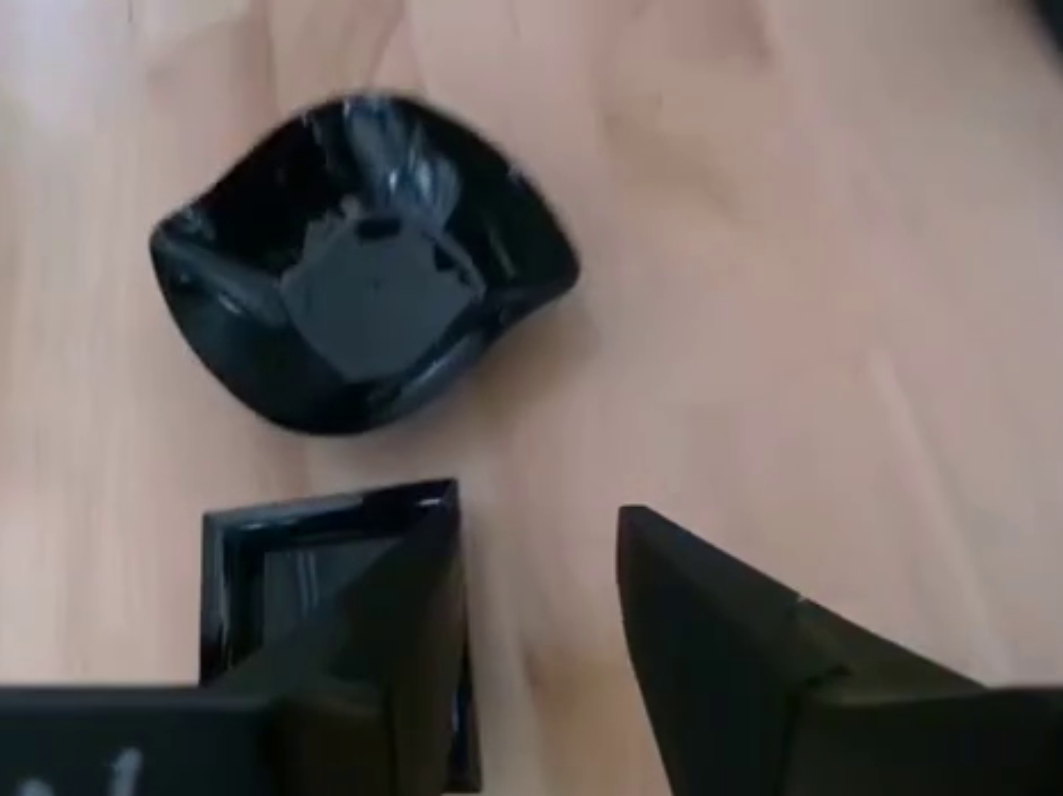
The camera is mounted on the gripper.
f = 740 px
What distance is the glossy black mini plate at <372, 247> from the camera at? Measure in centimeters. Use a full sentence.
The glossy black mini plate at <372, 247> lies at roughly 17.9 centimetres from the camera.
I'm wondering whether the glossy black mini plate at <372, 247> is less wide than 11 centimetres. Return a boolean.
true
